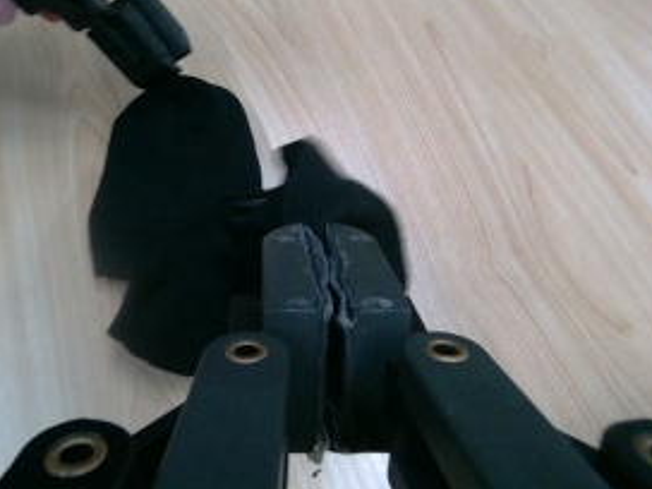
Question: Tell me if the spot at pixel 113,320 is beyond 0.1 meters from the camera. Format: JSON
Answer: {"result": true}

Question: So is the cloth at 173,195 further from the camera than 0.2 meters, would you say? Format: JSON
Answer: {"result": true}

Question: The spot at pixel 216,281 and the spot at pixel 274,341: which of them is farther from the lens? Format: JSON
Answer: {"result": "spot at pixel 216,281"}

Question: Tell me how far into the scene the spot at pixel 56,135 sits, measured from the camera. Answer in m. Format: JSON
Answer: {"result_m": 0.276}

